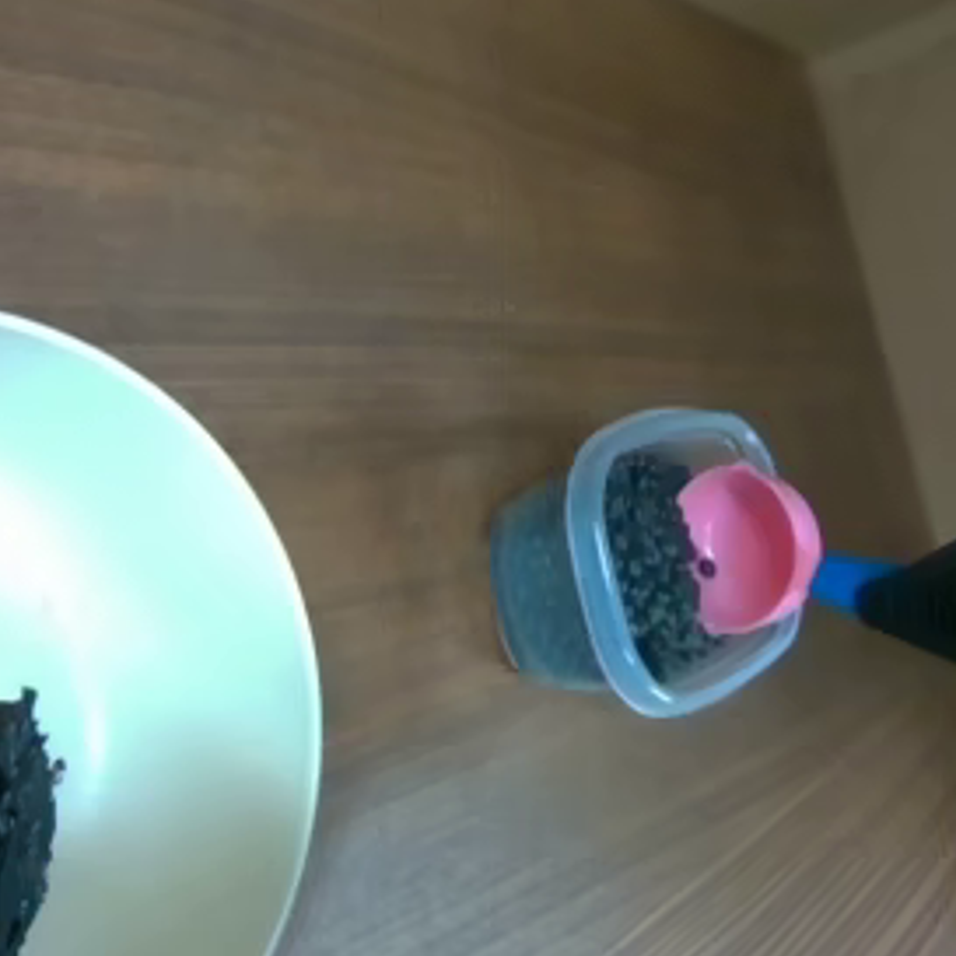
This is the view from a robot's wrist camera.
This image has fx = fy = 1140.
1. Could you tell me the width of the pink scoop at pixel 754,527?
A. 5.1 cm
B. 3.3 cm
A.
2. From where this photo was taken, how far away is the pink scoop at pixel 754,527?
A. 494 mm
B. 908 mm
A.
